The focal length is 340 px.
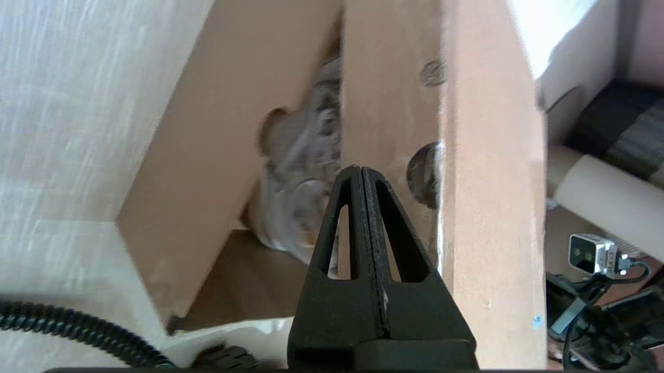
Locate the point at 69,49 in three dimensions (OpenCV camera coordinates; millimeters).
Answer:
(-170, -89, 221)

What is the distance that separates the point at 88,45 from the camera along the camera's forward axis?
226 millimetres

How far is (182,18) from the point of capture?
25.7 centimetres

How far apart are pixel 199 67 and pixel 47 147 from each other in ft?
0.396

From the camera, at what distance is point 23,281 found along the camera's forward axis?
0.899 feet

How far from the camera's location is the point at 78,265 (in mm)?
300

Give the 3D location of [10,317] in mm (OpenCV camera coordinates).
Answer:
(-254, 104, 265)

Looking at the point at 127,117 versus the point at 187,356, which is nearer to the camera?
the point at 127,117

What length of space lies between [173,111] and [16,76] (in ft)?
0.309

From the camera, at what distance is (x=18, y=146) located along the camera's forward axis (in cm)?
22.8

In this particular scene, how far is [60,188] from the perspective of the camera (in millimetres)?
258

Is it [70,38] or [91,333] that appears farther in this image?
[91,333]

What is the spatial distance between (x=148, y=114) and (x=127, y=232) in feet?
0.318

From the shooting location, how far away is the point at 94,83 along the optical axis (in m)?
0.240

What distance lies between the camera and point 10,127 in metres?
0.220

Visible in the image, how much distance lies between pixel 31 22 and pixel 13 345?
0.273m
